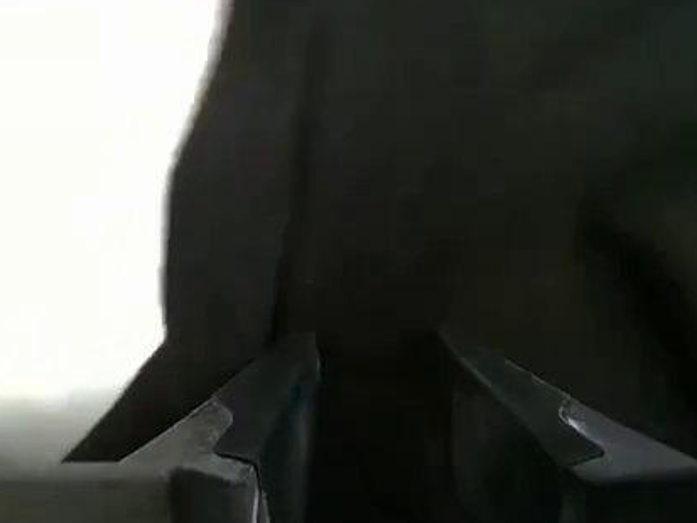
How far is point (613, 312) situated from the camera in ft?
0.40

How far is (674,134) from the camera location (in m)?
0.12

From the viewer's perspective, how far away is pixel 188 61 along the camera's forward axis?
0.11 m

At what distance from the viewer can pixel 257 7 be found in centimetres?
11.2

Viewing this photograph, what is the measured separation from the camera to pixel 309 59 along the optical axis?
113 mm

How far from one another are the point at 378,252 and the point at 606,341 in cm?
5.3

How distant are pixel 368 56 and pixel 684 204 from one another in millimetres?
76

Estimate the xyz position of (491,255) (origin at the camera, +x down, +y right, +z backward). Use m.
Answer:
(-0.001, 0.030, -0.117)

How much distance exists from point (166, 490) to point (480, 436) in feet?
0.19

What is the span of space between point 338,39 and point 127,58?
0.04 meters

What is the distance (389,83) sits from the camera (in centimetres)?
11.5

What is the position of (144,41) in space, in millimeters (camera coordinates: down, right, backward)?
(-45, -42, -110)

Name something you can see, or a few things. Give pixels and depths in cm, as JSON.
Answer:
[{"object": "black cloth", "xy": [377, 318], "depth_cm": 11.4}]

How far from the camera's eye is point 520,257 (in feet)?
0.39

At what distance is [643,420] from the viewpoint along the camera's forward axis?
0.12 m
